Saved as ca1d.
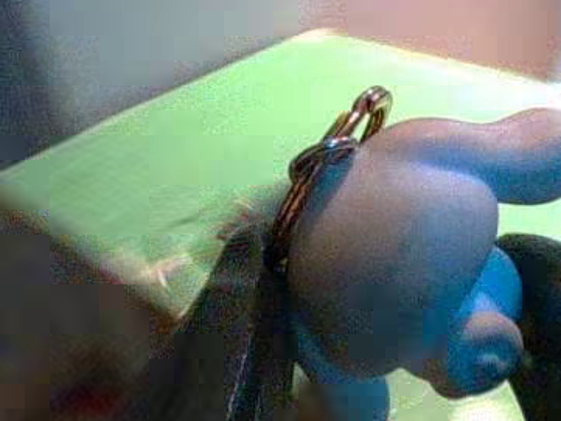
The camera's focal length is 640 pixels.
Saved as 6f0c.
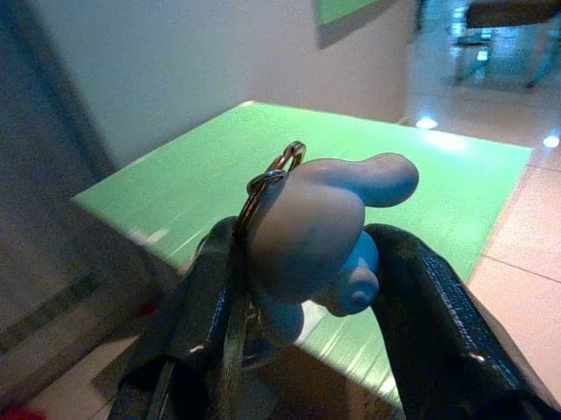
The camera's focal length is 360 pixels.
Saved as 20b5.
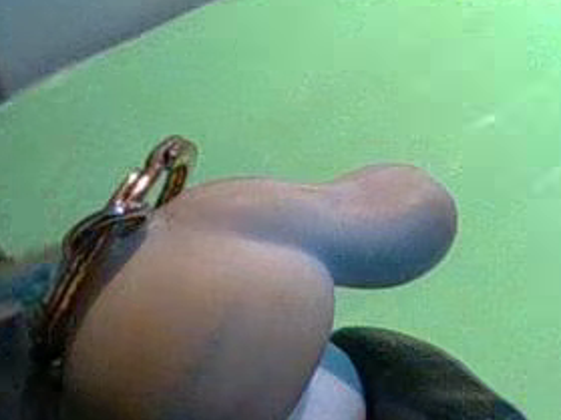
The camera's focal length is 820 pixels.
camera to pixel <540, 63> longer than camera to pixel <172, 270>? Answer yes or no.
Yes.
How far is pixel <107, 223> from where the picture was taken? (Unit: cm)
The depth is 8.0 cm.
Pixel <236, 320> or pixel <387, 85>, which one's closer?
Pixel <236, 320> is closer.
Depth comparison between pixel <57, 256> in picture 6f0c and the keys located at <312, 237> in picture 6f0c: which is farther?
Pixel <57, 256> in picture 6f0c, I'd say.
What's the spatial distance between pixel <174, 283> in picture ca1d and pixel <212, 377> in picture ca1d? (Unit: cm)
Around 40.2 cm.
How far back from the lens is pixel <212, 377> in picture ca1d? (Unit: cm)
It's 6.6 cm away.
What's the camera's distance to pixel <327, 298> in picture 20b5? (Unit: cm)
Somewhere near 8.1 cm.
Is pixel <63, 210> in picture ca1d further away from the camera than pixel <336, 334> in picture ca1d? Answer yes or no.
Yes.
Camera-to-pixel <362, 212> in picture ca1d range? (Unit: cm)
Close to 7.9 cm.
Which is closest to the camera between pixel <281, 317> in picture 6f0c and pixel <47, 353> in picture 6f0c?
It looks like pixel <281, 317> in picture 6f0c is nearer.
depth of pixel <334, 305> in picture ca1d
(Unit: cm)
The camera is 8.0 cm from pixel <334, 305> in picture ca1d.
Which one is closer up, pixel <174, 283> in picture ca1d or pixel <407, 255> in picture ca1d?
That's pixel <407, 255> in picture ca1d.
